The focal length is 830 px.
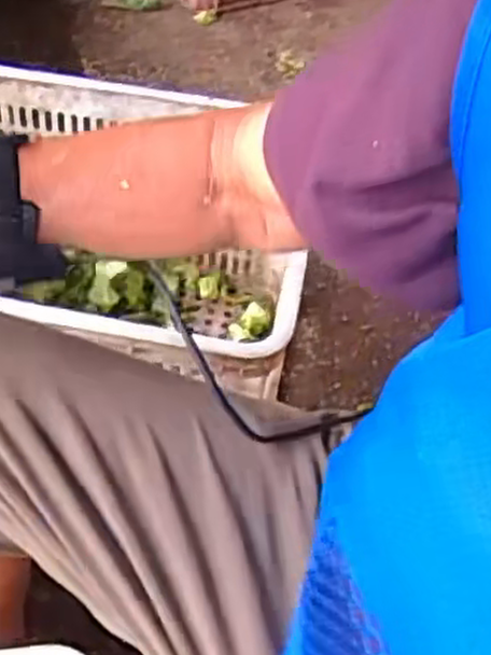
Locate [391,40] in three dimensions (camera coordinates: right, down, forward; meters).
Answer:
(0.053, -0.105, 0.303)

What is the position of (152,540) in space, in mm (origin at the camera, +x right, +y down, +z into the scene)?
(-55, 122, 483)

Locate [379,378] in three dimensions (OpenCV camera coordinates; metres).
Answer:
(0.166, 0.062, 1.071)

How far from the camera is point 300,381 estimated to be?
41.84 inches

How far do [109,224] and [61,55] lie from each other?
3.908ft

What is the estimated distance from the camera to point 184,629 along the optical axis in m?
0.469

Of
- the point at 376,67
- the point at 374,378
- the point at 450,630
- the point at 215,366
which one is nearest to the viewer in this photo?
the point at 450,630

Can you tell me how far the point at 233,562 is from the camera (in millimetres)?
485

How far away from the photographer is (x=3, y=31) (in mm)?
1501

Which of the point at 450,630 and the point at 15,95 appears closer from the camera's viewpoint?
the point at 450,630

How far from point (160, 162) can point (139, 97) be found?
0.521m

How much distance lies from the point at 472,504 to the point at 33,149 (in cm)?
31.7

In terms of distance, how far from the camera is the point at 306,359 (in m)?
1.073

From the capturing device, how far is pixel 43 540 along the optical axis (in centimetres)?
47.6

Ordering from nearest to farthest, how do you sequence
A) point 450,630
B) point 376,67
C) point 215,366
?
point 450,630 < point 376,67 < point 215,366

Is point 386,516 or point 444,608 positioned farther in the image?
point 386,516

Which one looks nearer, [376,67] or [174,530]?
[376,67]

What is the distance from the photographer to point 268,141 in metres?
0.397

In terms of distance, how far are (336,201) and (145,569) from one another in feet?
0.836

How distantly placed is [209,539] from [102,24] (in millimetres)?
1207

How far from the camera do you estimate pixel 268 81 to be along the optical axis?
4.557 feet

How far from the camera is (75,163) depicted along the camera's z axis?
1.460 feet

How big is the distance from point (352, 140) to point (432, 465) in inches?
5.33
